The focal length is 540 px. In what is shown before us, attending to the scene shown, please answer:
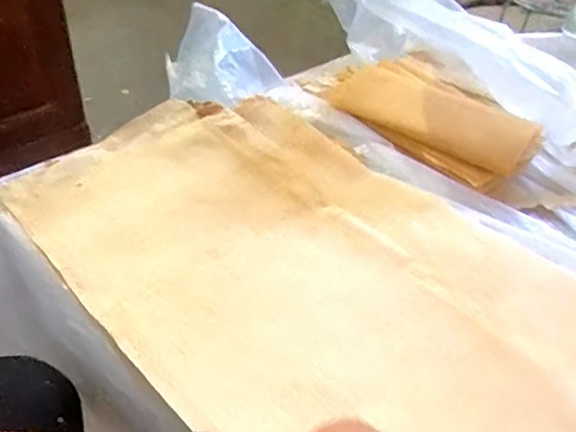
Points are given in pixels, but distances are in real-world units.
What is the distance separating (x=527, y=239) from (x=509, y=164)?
0.12 m

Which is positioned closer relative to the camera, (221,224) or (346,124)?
(221,224)

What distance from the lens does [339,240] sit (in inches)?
22.83

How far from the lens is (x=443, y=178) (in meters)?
0.68

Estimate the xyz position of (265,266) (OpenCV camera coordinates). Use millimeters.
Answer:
(-23, 51, 558)

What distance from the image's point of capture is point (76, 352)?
1.716 ft

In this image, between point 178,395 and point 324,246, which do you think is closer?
point 178,395

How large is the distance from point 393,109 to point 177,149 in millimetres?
292

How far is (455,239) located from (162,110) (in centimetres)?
40.8

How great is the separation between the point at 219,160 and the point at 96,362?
0.901 feet

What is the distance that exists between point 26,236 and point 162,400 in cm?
25.7

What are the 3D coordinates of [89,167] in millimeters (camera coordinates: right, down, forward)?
(-238, -58, 652)

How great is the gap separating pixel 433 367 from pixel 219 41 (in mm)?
560

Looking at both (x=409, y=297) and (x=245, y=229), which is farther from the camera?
(x=245, y=229)

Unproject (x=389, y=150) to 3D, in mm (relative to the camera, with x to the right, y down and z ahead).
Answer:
(133, -87, 714)

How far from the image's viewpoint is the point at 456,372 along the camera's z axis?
0.46 m

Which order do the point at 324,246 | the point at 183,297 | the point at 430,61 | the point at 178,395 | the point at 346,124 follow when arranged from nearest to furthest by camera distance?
1. the point at 178,395
2. the point at 183,297
3. the point at 324,246
4. the point at 346,124
5. the point at 430,61

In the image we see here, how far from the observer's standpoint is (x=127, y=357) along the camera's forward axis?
0.46m

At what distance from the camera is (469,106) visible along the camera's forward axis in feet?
2.30

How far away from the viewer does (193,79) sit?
791 mm

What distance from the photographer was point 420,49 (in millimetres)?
920

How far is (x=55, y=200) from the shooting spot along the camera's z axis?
2.032 feet

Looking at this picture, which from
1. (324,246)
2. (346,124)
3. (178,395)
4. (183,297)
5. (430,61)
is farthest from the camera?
(430,61)
